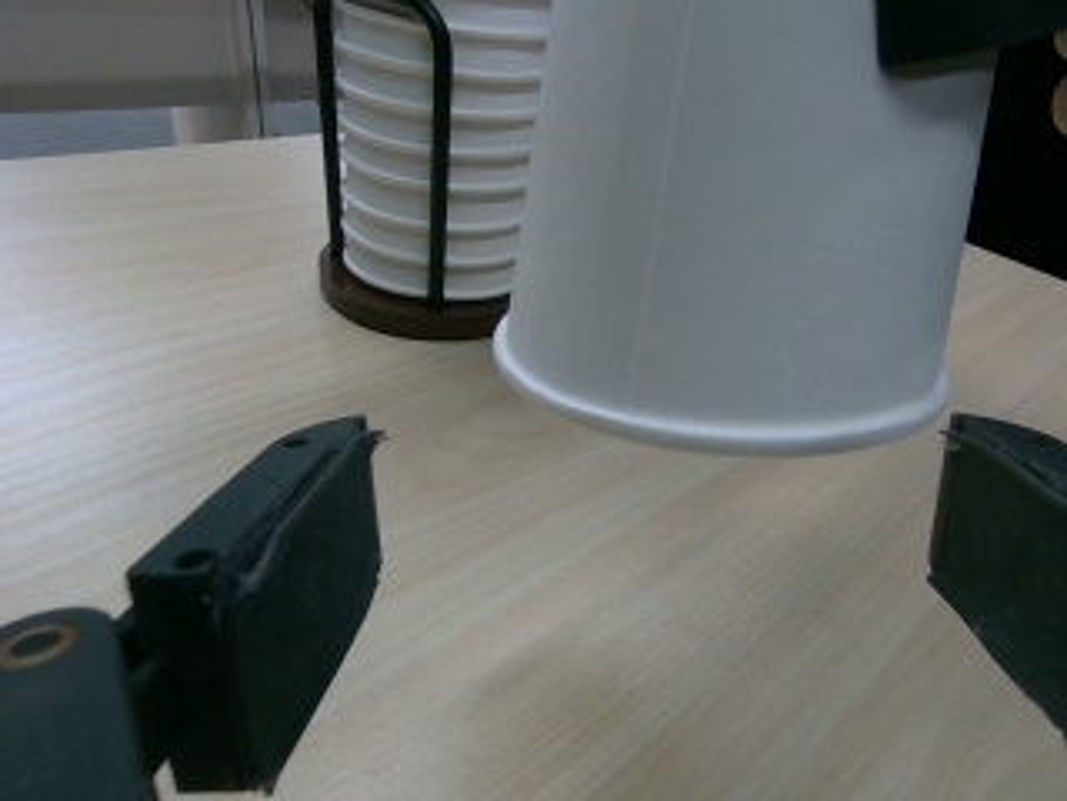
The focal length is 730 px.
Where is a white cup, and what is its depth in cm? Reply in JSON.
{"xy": [755, 168], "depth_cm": 10.0}
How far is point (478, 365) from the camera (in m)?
0.29
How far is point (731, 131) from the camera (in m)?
0.10
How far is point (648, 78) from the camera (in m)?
0.10
